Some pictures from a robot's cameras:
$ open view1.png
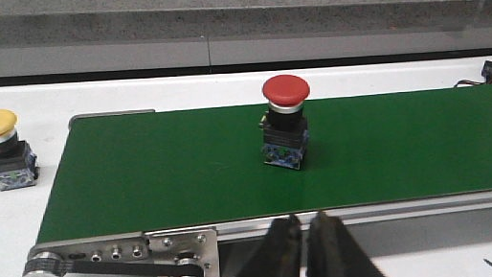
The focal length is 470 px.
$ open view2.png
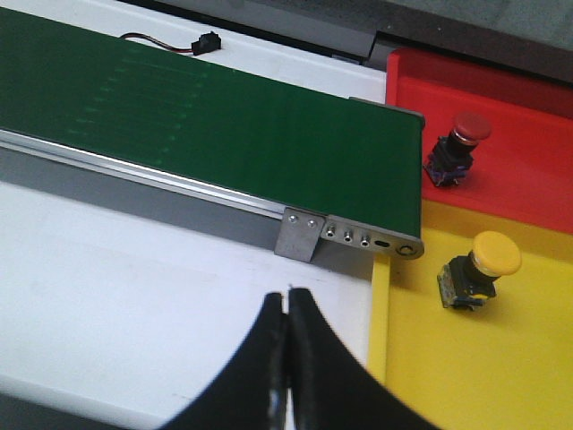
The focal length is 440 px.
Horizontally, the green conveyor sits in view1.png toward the left.
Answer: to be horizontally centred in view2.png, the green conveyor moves right.
